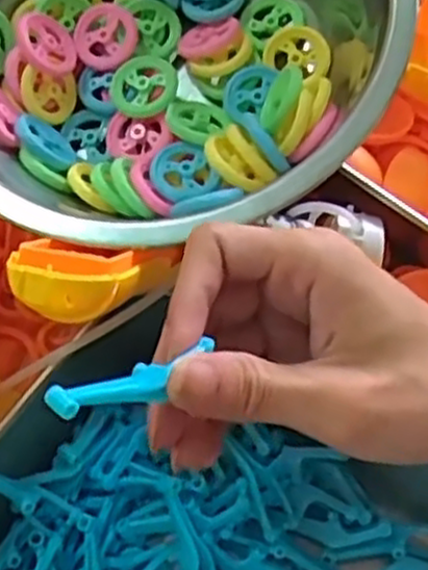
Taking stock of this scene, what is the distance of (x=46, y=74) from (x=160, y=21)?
58mm

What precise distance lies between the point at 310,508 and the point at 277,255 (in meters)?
0.120

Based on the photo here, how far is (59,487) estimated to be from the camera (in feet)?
1.038

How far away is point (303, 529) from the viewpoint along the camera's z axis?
31.9 cm

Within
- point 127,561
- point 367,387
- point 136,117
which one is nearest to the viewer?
point 367,387

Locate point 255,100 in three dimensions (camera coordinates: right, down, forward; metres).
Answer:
(0.018, -0.080, 0.340)

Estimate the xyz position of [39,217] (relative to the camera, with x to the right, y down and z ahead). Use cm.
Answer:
(-6.2, -2.4, 28.7)

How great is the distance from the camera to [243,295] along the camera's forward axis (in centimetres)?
26.5

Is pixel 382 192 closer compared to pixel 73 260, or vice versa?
pixel 73 260

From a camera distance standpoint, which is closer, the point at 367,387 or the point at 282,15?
the point at 367,387

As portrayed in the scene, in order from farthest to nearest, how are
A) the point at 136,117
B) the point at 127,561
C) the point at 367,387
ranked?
1. the point at 136,117
2. the point at 127,561
3. the point at 367,387

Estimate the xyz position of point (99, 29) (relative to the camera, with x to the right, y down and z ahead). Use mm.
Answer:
(-51, -114, 350)

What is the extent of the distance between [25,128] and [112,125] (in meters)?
0.039

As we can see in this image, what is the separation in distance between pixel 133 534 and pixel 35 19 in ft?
0.709

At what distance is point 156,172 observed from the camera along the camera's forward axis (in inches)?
12.88

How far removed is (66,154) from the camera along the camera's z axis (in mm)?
340

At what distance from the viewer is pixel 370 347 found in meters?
0.245

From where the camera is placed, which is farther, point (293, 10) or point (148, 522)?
point (293, 10)

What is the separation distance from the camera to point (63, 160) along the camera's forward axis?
334mm

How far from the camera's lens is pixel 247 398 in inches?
9.40

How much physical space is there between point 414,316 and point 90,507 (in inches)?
5.84

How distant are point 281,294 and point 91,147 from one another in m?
0.139

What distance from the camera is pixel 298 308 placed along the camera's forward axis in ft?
0.853
